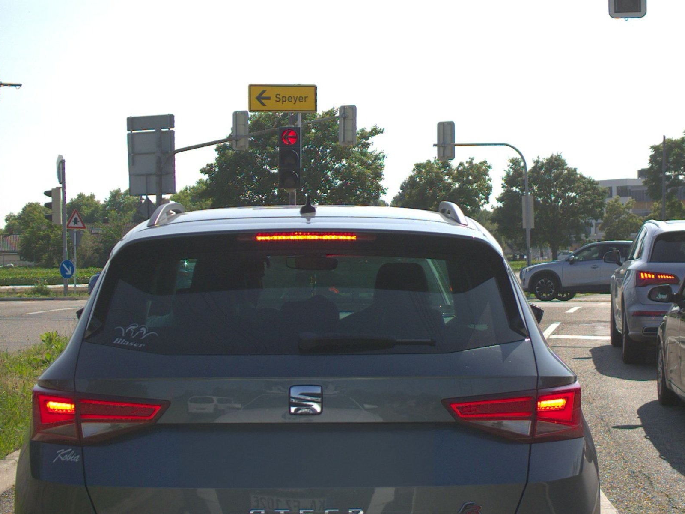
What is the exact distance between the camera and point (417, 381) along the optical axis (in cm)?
399

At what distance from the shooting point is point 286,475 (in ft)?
13.0

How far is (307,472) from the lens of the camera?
403 centimetres

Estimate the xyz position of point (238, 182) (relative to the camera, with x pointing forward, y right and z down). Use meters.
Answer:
(68.36, -4.85, -3.46)

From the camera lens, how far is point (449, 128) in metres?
51.5

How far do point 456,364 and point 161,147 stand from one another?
49364 millimetres

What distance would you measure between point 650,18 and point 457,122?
86.9 ft

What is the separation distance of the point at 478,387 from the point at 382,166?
65909 millimetres

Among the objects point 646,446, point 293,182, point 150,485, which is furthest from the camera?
point 293,182

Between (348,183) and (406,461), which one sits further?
(348,183)

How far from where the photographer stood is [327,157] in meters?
67.5

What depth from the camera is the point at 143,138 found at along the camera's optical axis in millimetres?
52898

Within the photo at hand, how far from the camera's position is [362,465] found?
4098mm

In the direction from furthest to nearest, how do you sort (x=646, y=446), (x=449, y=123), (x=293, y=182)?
(x=293, y=182)
(x=449, y=123)
(x=646, y=446)

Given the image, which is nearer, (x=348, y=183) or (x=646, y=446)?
(x=646, y=446)

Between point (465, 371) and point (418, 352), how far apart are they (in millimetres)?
159

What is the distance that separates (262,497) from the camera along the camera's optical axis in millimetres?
3950

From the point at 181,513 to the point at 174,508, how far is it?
25 mm

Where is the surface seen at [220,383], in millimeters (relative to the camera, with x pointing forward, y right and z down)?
(4004, -334, 342)

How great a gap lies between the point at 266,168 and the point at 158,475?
63182mm

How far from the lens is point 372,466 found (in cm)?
407

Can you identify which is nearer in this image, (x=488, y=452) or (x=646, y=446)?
(x=488, y=452)

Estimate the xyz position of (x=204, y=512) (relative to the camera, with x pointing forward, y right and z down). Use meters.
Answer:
(3.98, -0.38, 0.69)
